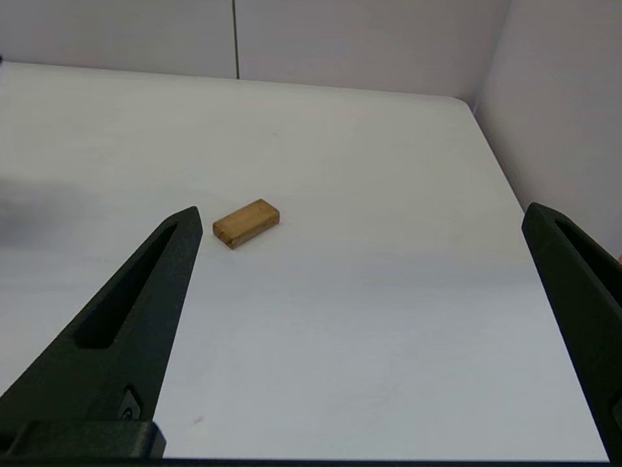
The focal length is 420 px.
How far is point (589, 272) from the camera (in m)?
0.092
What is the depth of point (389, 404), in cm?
27.9
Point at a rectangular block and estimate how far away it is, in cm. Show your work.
Location: (256, 216)
Endpoints: (219, 238), (272, 207)
Size in pixels = sqrt((272 - 219)^2 + (238 - 207)^2) = 61 px
Physical size ≈ 6.2 cm
Depth = focal length * physical size / size in pixels = 420 * 6.2 / 61 = 42.7 cm
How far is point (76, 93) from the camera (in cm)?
61.6
